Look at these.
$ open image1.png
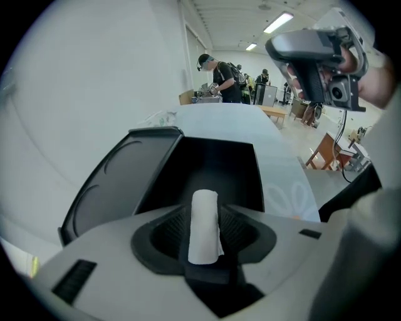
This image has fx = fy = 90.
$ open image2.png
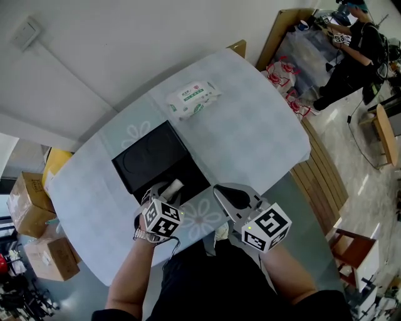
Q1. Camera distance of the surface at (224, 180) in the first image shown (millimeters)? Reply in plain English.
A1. Seen from the camera, the surface at (224, 180) in the first image shown lies at a depth of 160 mm.

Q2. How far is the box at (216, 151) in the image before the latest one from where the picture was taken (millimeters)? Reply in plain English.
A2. In camera coordinates, the box at (216, 151) in the image before the latest one has a depth of 162 mm.

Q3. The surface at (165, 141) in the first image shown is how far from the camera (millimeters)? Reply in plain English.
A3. The range from the camera to the surface at (165, 141) in the first image shown is 150 mm.

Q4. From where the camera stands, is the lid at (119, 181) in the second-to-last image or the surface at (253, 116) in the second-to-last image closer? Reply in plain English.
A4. Of the lid at (119, 181) in the second-to-last image and the surface at (253, 116) in the second-to-last image, the lower depth value goes to the lid at (119, 181) in the second-to-last image.

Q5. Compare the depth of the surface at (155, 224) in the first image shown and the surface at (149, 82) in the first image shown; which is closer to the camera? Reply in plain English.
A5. Checking the surface at (155, 224) in the first image shown against the surface at (149, 82) in the first image shown, the one with less depth is the surface at (155, 224) in the first image shown.

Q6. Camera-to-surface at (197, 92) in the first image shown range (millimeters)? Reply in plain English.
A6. The surface at (197, 92) in the first image shown sits 1489 mm from the camera.

